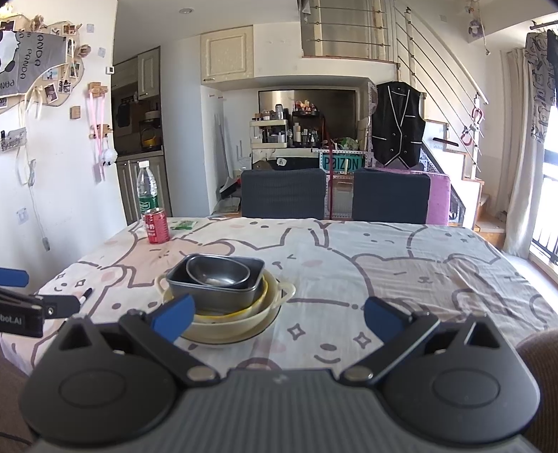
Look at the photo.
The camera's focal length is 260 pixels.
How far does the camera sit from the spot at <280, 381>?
0.053 metres.
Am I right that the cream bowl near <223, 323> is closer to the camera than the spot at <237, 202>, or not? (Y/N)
Y
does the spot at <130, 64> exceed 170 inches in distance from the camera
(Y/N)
N
